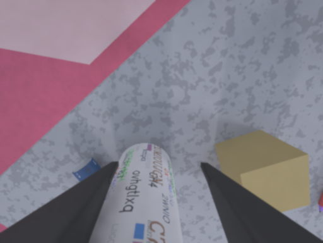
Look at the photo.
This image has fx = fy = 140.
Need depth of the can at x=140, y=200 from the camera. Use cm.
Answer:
9.0 centimeters.
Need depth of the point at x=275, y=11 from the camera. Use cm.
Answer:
13.5 centimeters.
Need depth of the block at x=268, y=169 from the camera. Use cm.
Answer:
12.1 centimeters.
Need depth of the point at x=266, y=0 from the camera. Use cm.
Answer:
13.3 centimeters.
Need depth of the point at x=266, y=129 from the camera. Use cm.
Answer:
17.2 centimeters.
